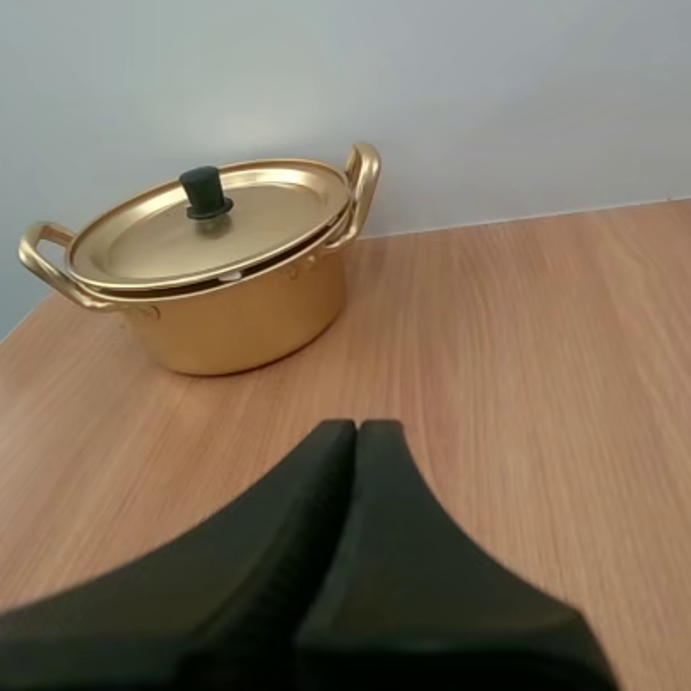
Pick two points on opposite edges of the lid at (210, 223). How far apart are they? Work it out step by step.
Physical size ≈ 16.8 cm
Edge pixels: (68, 249), (349, 198)
Size in the image = √((349 − 68)² + (249 − 198)²) = 286 px
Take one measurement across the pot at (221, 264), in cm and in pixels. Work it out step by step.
Physical size ≈ 12.0 cm
Edge pixels: (193, 169), (224, 372)
Size in the image = √((224 − 193)² + (372 − 169)²) = 205 px
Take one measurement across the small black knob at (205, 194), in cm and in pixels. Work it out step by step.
Physical size ≈ 3.1 cm
Edge pixels: (196, 168), (213, 218)
Size in the image = √((213 − 196)² + (218 − 168)²) = 53 px
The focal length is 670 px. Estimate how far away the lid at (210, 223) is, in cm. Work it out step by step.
Distance from the camera = focal length × physical size ÷ size in the image = 670 × 16.8 ÷ 286 = 39.4 cm
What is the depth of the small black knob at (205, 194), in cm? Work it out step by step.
Distance from the camera = focal length × physical size ÷ size in the image = 670 × 3.1 ÷ 53 = 39.2 cm
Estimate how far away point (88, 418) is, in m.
0.376
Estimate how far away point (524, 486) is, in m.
0.281
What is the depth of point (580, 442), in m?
0.297
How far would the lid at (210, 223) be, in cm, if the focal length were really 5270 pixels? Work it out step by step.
Distance from the camera = focal length × physical size ÷ size in the image = 5270 × 16.8 ÷ 286 = 309.6 cm
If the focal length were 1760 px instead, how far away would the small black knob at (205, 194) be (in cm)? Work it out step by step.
Distance from the camera = focal length × physical size ÷ size in the image = 1760 × 3.1 ÷ 53 = 102.9 cm
